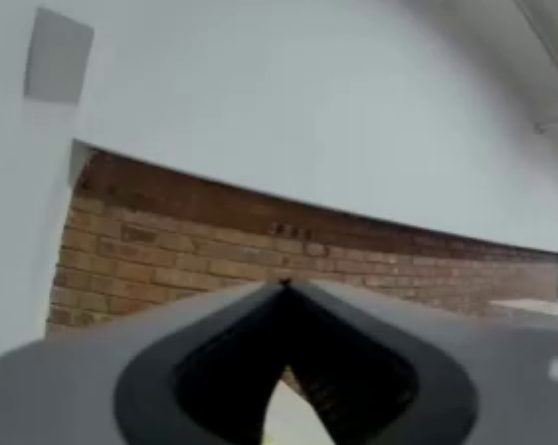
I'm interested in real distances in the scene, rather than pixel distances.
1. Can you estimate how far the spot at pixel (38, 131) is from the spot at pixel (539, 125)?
4.18 metres
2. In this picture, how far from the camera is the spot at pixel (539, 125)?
2.63 metres
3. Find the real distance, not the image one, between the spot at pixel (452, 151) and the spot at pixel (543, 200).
1.96 metres
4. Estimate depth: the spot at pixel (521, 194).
2.14 metres
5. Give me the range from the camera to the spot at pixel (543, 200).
2.50 metres
